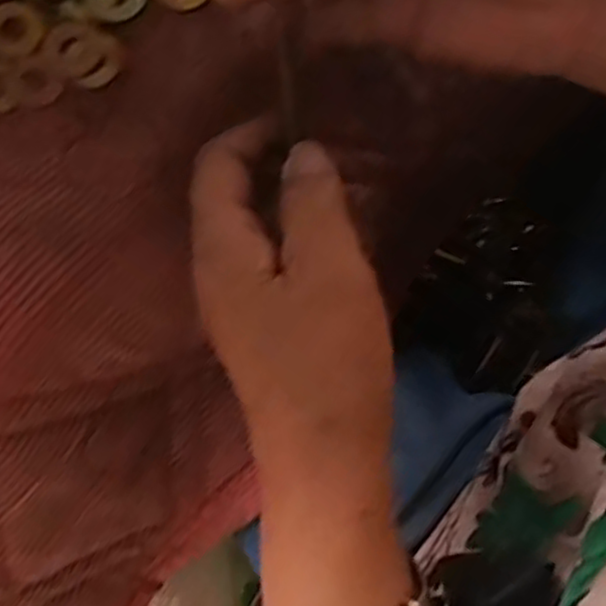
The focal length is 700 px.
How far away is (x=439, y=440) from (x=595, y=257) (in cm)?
15.6

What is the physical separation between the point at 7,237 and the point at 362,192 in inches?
6.16

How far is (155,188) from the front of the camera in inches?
10.71

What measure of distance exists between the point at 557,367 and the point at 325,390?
19.2cm

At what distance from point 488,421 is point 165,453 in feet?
0.60

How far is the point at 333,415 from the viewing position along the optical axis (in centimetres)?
20.4

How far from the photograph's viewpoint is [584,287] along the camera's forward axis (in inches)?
17.17

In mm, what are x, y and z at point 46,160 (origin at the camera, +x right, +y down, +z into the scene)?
(-102, -57, 267)

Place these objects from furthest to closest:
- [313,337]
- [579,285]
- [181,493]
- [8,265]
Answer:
[579,285]
[181,493]
[8,265]
[313,337]

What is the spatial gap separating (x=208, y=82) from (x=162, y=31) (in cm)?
3.0

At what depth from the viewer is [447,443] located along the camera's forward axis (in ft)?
1.21

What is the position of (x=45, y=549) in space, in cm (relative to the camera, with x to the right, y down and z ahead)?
(-11.5, 10.9, 30.6)

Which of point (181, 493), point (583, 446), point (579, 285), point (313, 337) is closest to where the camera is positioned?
point (313, 337)

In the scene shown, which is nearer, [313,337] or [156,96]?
[313,337]

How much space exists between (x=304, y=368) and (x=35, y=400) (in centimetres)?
12.6

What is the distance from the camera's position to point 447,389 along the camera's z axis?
41.7 cm

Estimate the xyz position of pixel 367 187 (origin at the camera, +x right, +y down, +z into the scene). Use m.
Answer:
(0.029, -0.054, 0.323)

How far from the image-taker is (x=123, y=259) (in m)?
0.27

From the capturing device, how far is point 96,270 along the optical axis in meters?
0.27

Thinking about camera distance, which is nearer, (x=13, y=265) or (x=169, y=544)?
(x=13, y=265)

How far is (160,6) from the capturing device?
283 millimetres

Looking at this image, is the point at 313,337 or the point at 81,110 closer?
the point at 313,337

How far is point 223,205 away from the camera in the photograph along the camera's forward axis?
22.6 centimetres
